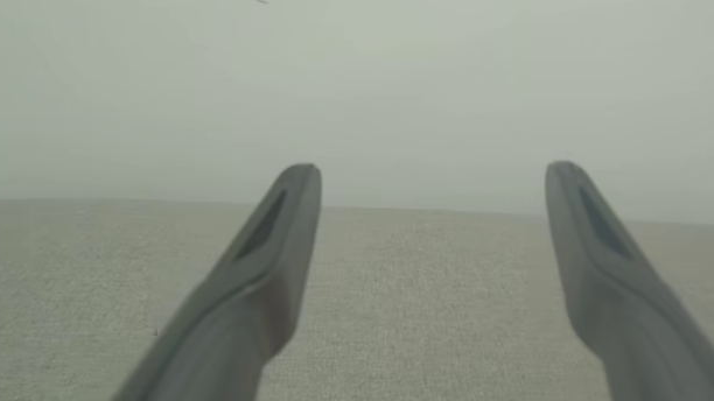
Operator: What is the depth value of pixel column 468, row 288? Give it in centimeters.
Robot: 42.5 cm
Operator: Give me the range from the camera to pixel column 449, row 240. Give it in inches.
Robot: 19.3 in
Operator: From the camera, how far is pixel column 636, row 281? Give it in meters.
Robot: 0.073 m
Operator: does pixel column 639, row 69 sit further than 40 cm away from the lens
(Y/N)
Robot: Y
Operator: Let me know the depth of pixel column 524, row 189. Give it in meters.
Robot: 0.732 m
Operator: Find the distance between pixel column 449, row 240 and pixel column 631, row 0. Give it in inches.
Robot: 15.2 in
